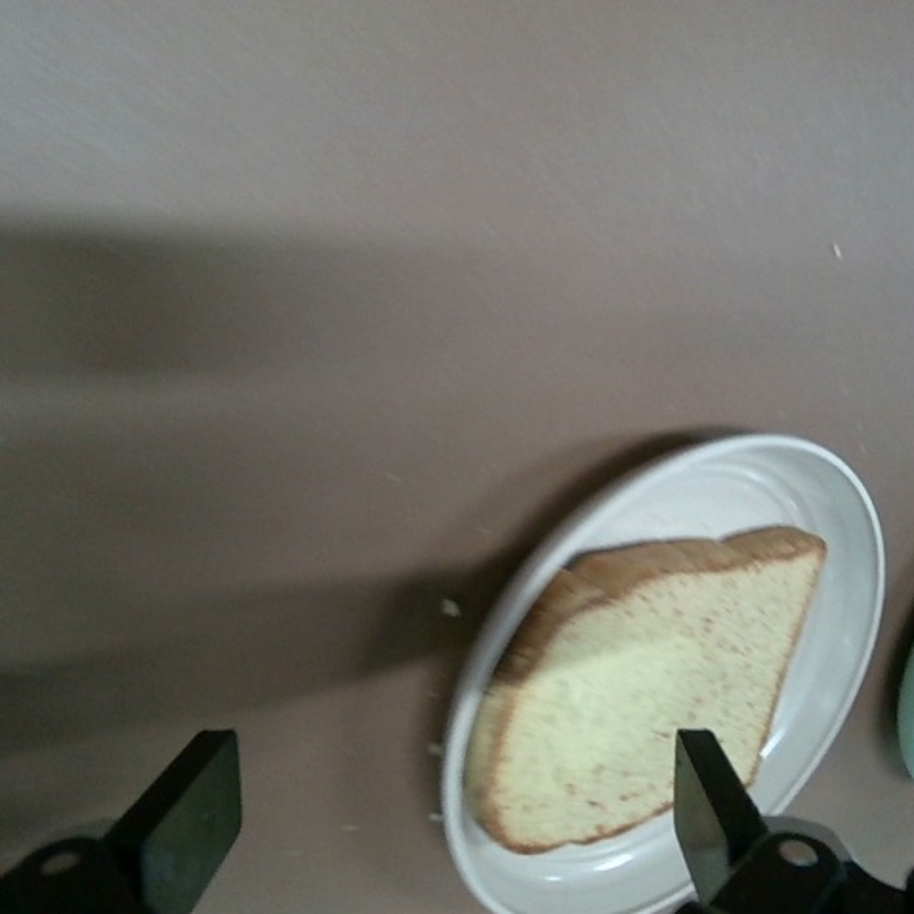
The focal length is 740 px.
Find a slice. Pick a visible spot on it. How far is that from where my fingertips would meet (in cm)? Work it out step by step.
Where the fingertips would meet: pixel (460, 745), depth ≈ 16.4 cm
Slice: pixel (649, 640), depth ≈ 24.2 cm
Ahead = object depth - fingertip depth = 24.2 - 16.4 = 7.8 cm
Right of the fingertips ≈ 5.7 cm
Down from the fingertips ≈ -0.5 cm
Total distance = √(ahead² + right² + down²) = √(7.8² + 5.7² + (-0.5)²) = 9.7 cm
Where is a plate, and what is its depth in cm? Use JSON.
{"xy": [722, 487], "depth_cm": 26.5}
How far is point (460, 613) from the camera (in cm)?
23.3
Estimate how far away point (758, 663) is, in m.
0.28
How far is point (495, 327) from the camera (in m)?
0.21
